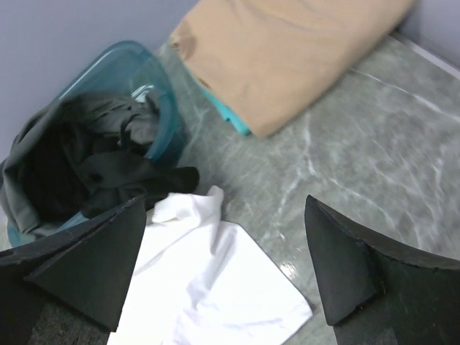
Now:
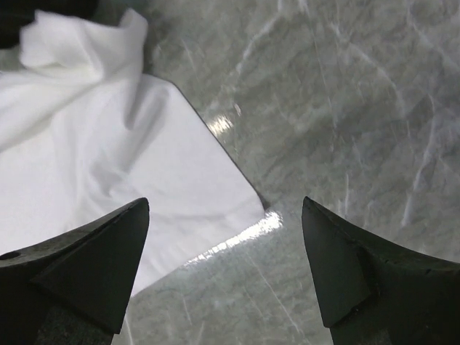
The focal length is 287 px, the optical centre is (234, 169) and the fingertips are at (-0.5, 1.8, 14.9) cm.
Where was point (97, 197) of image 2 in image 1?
[188, 310]
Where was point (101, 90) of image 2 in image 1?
[197, 231]
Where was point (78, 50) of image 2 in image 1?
[188, 210]
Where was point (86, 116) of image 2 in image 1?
[186, 249]
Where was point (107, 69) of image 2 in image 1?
[202, 219]
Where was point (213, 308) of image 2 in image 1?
out of view
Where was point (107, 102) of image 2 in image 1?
[200, 238]
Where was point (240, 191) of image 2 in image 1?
[291, 297]
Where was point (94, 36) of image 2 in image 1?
[197, 201]
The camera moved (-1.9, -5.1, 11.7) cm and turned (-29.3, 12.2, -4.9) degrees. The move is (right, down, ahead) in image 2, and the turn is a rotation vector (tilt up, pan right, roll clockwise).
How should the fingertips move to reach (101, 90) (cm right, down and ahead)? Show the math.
Same point in image 1: (197, 231)
Lens distortion: small, but the point shifts too little to triangulate reliably
Estimated depth ≈ 22.2 cm
Right of the camera = (x − centre x) × depth ÷ focal length = (101 − 234) × 22.2 ÷ 287 = -10.3 cm
Down from the camera = (y − centre y) × depth ÷ focal length = (90 − 169) × 22.2 ÷ 287 = -6.1 cm
From the fingertips = (right, down, depth) − fingertips = (-10.3, -6.1, 22.2) − (-0.5, 1.8, 14.9) = (-9.8, -7.9, 7.3) cm
Would closing now pinch that exact spot? no
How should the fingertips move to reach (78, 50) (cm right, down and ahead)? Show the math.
Same point in image 1: (188, 210)
Lens distortion: too large to triangulate
Estimated depth ≈ 18.3 cm
Right of the camera ≈ -10.1 cm
Down from the camera ≈ -7.7 cm
From the fingertips = (right, down, depth) − fingertips = (-10.1, -7.7, 18.3) − (-0.5, 1.8, 14.9) = (-9.6, -9.5, 3.4) cm
Would closing now pinch that exact spot? no
